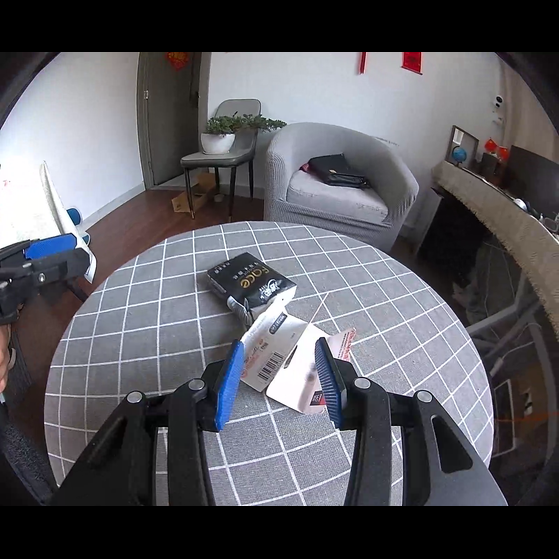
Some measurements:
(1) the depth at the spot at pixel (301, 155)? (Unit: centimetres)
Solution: 108.8
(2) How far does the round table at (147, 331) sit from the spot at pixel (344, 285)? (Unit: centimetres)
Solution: 21.1
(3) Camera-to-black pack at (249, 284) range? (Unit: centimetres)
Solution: 19.0
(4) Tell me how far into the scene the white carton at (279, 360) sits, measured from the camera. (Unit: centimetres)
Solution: 16.2
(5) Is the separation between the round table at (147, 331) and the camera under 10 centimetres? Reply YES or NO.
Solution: NO
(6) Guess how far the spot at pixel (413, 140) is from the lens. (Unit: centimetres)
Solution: 96.1
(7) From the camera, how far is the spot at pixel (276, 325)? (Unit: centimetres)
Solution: 18.3
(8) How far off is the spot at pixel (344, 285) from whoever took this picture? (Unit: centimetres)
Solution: 23.5
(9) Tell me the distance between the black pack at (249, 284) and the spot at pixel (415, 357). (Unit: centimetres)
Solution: 17.7
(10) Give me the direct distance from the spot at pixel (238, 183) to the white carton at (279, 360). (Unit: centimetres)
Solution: 169.8
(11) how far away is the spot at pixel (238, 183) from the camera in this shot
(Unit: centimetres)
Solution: 156.8
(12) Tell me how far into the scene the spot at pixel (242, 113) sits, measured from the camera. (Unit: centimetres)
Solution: 110.1
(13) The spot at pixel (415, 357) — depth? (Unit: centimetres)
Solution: 17.2
